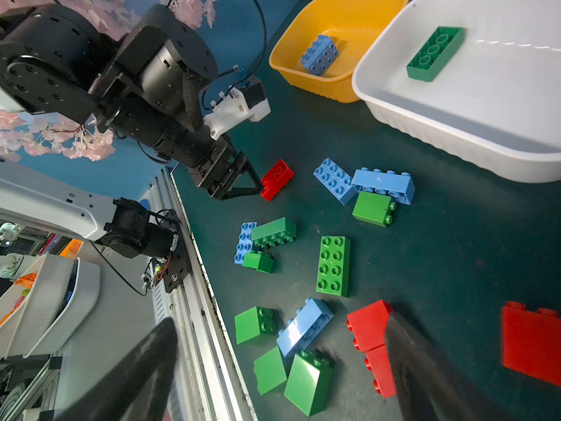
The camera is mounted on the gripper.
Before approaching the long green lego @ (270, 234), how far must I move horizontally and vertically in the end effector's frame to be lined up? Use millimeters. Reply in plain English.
The sideways and vertical offset from the gripper's axis to the long green lego @ (270, 234) is 4 millimetres to the left and 116 millimetres down.
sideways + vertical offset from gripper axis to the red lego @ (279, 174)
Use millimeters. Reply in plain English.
The sideways and vertical offset from the gripper's axis to the red lego @ (279, 174) is 12 millimetres to the right and 65 millimetres down.
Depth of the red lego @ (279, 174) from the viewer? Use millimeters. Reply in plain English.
It's roughly 398 millimetres from the lens.
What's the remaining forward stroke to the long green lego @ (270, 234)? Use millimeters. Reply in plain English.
220 millimetres from the fingertips.
